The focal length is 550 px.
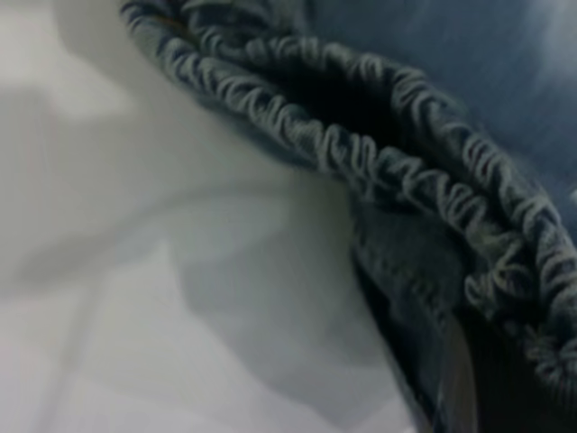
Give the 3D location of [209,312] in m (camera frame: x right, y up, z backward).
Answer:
(-0.036, -0.038, -0.234)

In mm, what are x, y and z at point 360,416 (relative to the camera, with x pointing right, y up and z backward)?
(35, -102, -294)

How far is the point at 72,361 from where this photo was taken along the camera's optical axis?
0.687 feet

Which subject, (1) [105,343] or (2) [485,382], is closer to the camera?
(2) [485,382]

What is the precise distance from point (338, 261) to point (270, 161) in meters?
0.062

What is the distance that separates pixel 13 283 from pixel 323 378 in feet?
0.490

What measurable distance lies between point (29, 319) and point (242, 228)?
0.283 feet

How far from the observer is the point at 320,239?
0.254m

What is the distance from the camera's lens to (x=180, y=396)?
23.6 cm

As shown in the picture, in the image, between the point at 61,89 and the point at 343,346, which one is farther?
the point at 343,346

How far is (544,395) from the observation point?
9.4cm

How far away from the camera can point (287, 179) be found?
238 mm

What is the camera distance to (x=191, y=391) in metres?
0.238

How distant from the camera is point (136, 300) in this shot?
21.7 centimetres

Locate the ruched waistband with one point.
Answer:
(379, 162)

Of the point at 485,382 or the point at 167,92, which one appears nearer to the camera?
the point at 485,382

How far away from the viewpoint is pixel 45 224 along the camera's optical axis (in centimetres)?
19.4

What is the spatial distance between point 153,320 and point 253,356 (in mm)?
52
